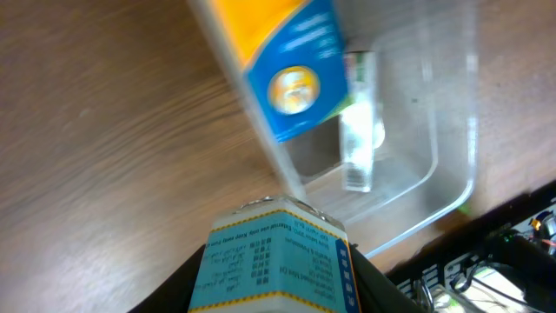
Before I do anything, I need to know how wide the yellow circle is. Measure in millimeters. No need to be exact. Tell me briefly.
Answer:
From the image, the width of the yellow circle is estimated at 29mm.
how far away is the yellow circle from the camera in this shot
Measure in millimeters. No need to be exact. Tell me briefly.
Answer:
The yellow circle appears at a camera distance of 158mm.
